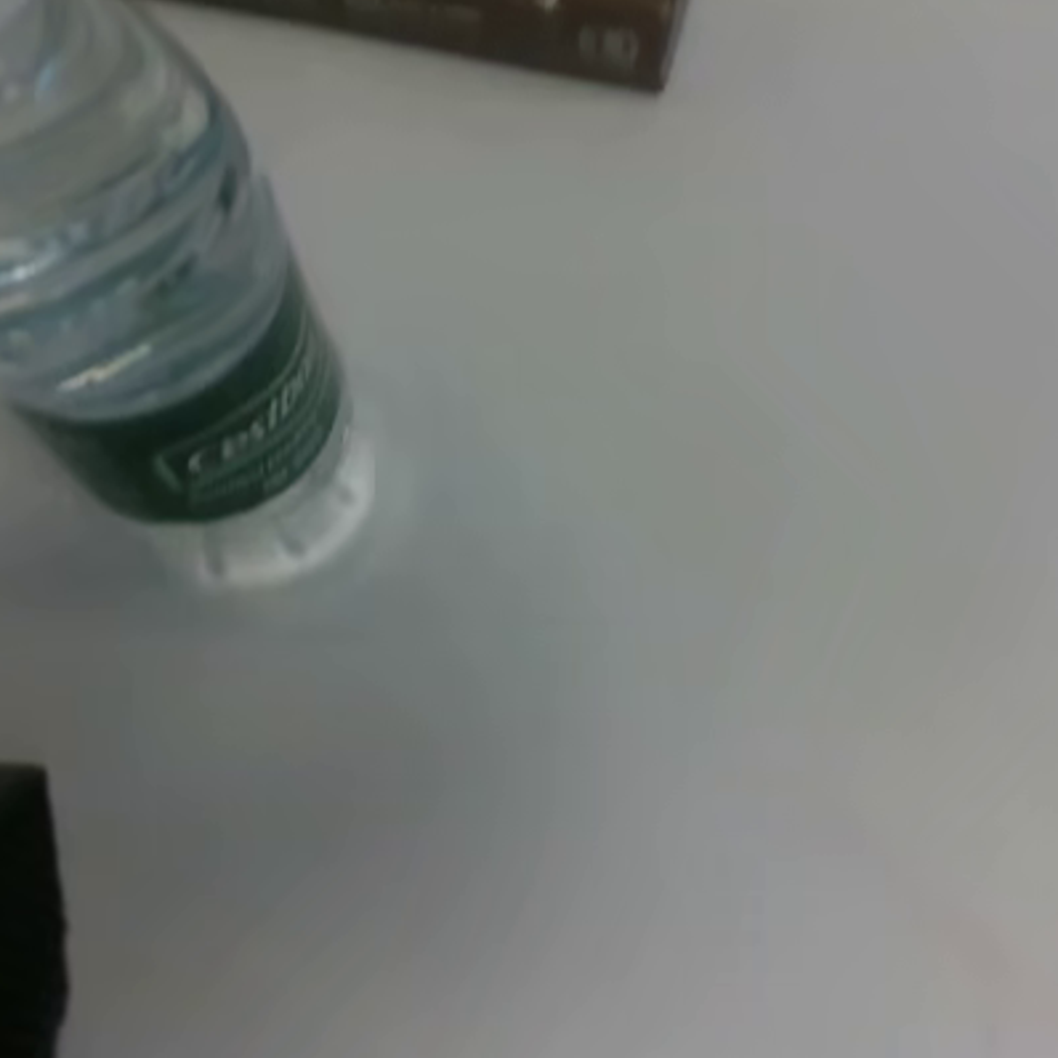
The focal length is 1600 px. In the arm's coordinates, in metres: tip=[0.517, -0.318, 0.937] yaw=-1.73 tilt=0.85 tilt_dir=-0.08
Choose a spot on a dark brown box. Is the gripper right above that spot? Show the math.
Dark brown box: pixel (572, 6)
Going straight down, the gripper lands: below the picture
Gap right in the picture ≈ -0.010 m
Gap up in the picture ≈ 0.228 m
Picture right, in the arm's axes = (cos(yaw), sin(yaw)) = (cos(-1.73), sin(-1.73)) = (-0.159, -0.987)
Picture up, in the arm's axes = (-sin(yaw), cos(yaw)) = (0.987, -0.159)
Move = gap right × picture right + gap up × picture up = -0.010 × (-0.159, -0.987) + 0.228 × (0.987, -0.159) = (0.227, -0.026) m
Target = tip + move = (0.517, -0.318) + (0.227, -0.026) = (0.744, -0.344) m
Length of the move = √(0.227² + (-0.026)²) = 0.228 m
Lined up (within 0.02 m)? 0.228 ≥ 0.02, so no
